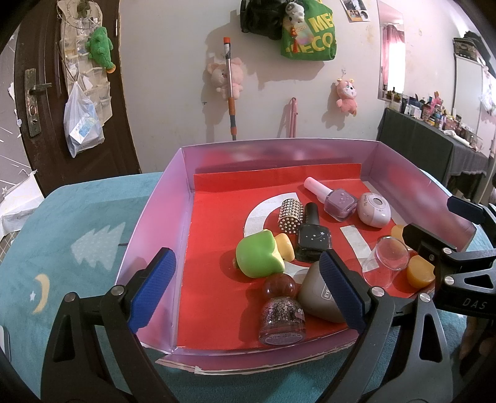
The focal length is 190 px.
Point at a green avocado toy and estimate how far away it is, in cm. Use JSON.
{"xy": [260, 260], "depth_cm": 14.0}
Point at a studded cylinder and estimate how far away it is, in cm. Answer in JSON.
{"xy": [290, 214], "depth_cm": 19.1}
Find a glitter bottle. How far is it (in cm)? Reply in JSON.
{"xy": [282, 316], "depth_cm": 10.1}
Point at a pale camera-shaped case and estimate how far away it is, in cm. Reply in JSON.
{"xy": [374, 210], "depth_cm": 18.4}
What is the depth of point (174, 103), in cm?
100.7
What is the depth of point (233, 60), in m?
0.853
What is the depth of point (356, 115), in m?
1.110
